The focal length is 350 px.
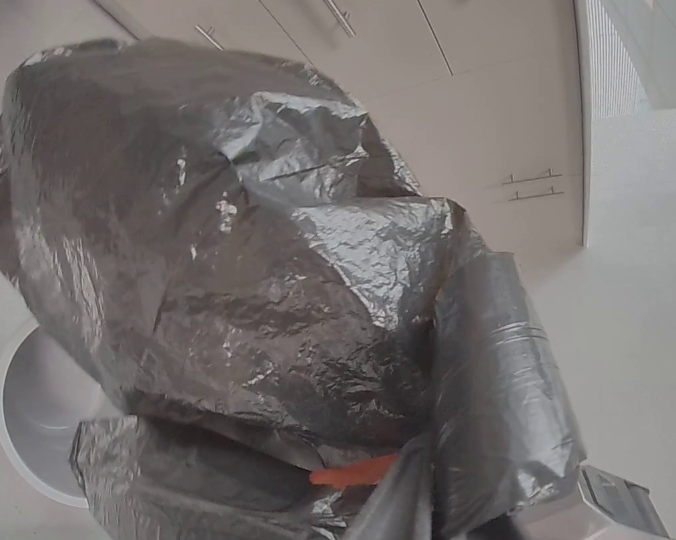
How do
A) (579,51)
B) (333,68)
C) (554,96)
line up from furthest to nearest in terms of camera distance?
(333,68) → (554,96) → (579,51)

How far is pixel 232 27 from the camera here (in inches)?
21.38

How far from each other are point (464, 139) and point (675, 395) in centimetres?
93.0

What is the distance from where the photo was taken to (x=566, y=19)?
361 millimetres

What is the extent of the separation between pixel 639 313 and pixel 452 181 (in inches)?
27.80

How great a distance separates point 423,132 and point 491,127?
0.15 metres

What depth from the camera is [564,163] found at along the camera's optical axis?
0.65 metres

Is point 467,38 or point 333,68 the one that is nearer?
point 467,38

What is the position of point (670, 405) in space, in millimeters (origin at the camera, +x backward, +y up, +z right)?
(-636, -400, 897)

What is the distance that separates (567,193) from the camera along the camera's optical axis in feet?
2.42

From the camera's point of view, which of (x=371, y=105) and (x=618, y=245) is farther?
(x=618, y=245)

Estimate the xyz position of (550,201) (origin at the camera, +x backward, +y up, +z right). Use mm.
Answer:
(-789, 188, 555)

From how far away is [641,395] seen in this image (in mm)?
700

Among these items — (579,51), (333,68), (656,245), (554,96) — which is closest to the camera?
(579,51)

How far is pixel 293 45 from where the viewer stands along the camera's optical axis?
1.835 ft

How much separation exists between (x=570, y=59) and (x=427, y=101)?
275mm

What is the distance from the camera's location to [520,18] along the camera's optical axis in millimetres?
391

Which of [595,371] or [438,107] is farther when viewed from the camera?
[595,371]

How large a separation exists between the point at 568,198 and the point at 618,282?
1.187ft

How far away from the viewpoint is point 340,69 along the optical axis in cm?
59.1

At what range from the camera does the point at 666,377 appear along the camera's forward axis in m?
0.67

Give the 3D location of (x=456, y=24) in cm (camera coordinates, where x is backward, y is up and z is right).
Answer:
(-43.9, 38.2, 16.1)

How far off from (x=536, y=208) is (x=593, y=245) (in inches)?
12.45
